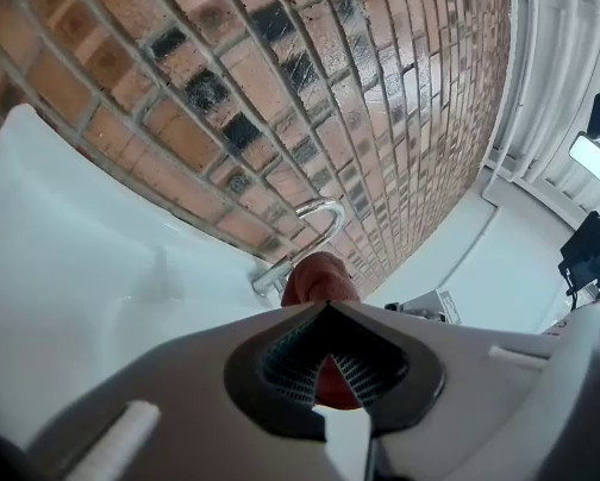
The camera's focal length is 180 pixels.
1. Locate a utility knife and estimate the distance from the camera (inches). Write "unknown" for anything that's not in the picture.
unknown
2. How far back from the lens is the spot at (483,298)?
39.5 inches.
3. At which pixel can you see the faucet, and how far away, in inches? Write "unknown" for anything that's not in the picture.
(335,222), 13.7 inches
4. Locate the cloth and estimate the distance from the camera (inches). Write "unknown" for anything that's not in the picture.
(318,279), 6.3 inches
